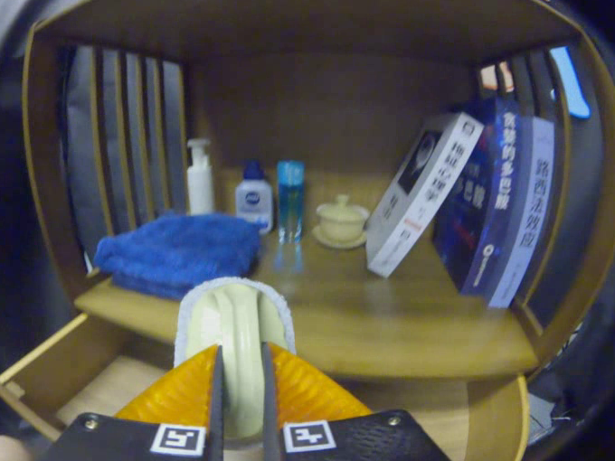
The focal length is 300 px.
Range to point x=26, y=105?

approximately 16.0 cm

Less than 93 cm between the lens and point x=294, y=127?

yes

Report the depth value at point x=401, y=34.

approximately 29.8 cm

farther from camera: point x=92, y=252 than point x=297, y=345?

yes

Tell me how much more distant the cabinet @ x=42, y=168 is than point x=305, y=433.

approximately 13.8 cm

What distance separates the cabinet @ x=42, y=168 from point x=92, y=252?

approximately 50.8 cm

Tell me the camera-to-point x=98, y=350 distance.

approximately 27.8 cm

